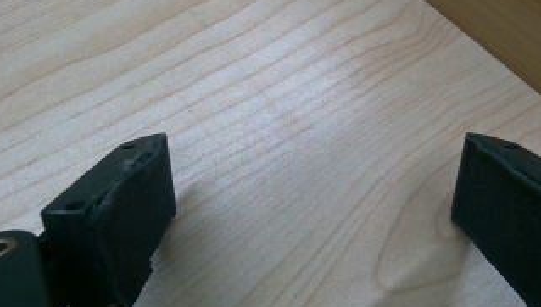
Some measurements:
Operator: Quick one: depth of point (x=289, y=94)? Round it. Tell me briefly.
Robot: Estimated at 12 centimeters.
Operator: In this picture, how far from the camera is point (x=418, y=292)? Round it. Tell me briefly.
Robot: Depth: 9 centimeters.
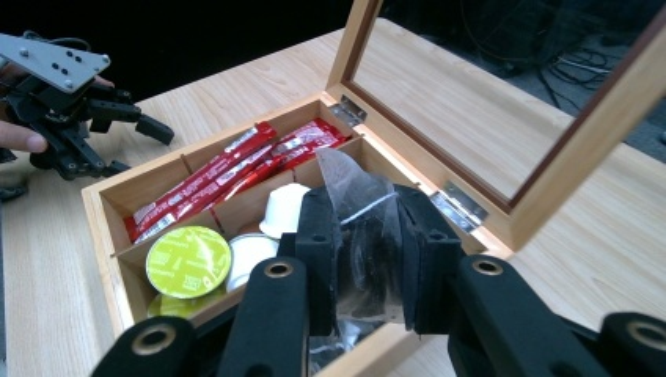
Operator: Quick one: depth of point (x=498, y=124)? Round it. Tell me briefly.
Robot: Estimated at 24 centimeters.
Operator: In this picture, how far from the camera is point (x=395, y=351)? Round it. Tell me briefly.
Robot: Depth: 20 centimeters.
